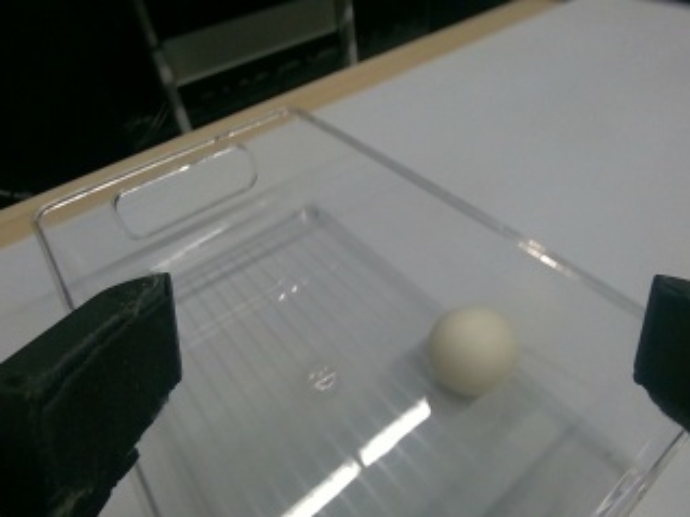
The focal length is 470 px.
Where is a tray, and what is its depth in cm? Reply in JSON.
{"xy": [319, 249], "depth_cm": 32.0}
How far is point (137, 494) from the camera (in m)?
0.214
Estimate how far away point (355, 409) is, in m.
0.235
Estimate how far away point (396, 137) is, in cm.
41.7
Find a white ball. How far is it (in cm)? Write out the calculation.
Location: (472, 336)
Edge pixels: (429, 351), (515, 351)
Span in the image = 515 - 429 = 86 px
Physical span ~ 3.9 cm
Distance from the camera = focal length * physical span / span in the image = 470 * 3.9 / 86 = 21.3 cm
